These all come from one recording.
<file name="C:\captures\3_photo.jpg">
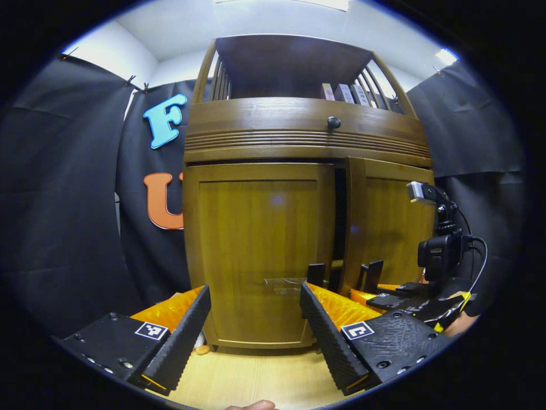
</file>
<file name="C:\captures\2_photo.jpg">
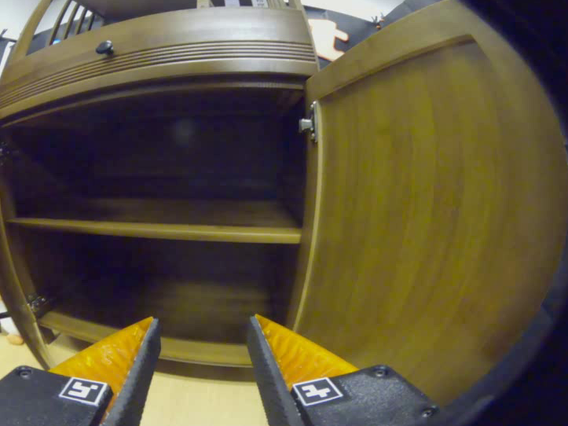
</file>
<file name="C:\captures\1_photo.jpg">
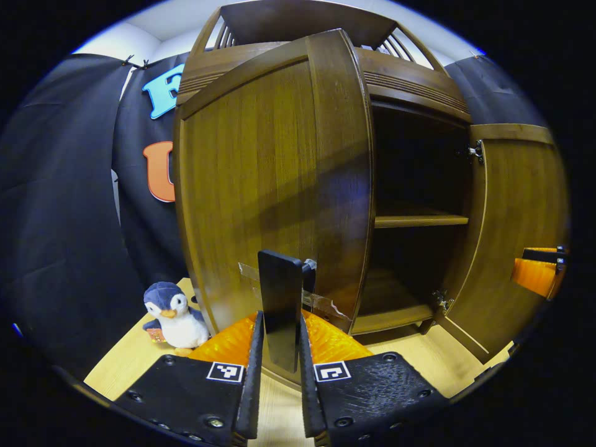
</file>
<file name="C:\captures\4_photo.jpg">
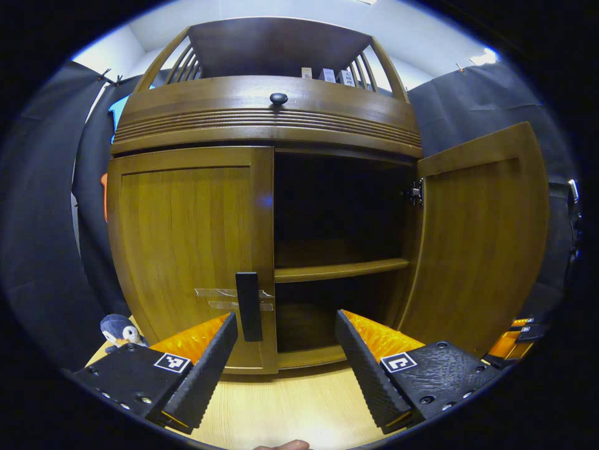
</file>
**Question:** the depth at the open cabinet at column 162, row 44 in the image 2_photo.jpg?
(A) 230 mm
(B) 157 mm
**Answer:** (A) 230 mm

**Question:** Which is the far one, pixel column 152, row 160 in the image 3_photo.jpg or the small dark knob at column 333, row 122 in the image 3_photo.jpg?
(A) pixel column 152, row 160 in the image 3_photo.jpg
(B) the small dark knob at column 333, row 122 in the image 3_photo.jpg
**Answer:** (A) pixel column 152, row 160 in the image 3_photo.jpg

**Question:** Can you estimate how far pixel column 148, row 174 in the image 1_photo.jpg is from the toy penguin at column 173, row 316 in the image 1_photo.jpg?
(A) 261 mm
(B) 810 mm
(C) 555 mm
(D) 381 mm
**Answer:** (C) 555 mm

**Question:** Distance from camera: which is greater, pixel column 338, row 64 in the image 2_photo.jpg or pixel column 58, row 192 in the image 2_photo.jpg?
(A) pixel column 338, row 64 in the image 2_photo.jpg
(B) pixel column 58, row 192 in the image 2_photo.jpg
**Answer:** (B) pixel column 58, row 192 in the image 2_photo.jpg

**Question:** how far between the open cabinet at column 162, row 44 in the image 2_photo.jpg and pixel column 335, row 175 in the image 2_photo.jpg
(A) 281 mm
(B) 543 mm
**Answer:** (A) 281 mm

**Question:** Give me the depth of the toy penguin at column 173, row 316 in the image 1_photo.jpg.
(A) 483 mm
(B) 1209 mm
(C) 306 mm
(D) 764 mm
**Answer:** (C) 306 mm

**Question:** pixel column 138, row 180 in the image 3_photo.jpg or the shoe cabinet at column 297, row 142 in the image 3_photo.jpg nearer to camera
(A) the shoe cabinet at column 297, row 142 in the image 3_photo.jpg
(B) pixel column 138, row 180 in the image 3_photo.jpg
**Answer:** (A) the shoe cabinet at column 297, row 142 in the image 3_photo.jpg

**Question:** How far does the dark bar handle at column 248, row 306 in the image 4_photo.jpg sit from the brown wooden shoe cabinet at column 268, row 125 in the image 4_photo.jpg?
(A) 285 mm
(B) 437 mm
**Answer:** (A) 285 mm

